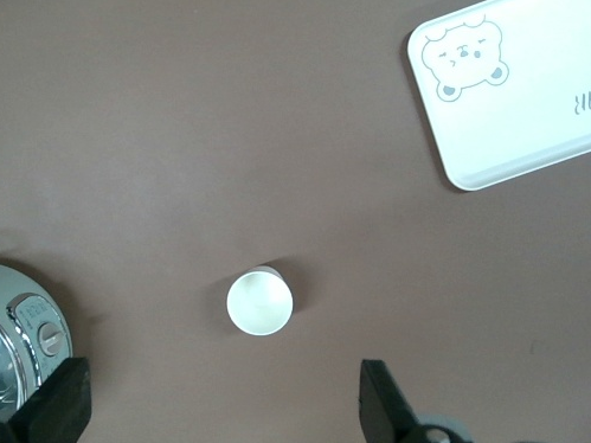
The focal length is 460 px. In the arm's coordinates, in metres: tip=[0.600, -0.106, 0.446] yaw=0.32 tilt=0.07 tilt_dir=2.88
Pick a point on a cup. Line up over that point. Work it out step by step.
Cup: pixel (258, 300)
Going straight down, the gripper lands at: (266, 240)
Offset right in the picture: about -0.007 m
Offset up in the picture: about -0.061 m
Picture right, in the arm's axes = (cos(yaw), sin(yaw)) = (cos(0.32), sin(0.32)) = (0.949, 0.315)
Picture up, in the arm's axes = (-sin(yaw), cos(yaw)) = (-0.315, 0.949)
Move = offset right * picture right + offset up * picture up = -0.007 * (0.949, 0.315) + (-0.061) * (-0.315, 0.949) = (0.013, -0.060) m
Target = tip + move = (0.600, -0.106) + (0.013, -0.060) = (0.613, -0.166) m
Length of the move = sqrt(0.013^2 + (-0.060)^2) = 0.061 m
Lined up already (within 0.02 m)? 0.061 >= 0.02, so no
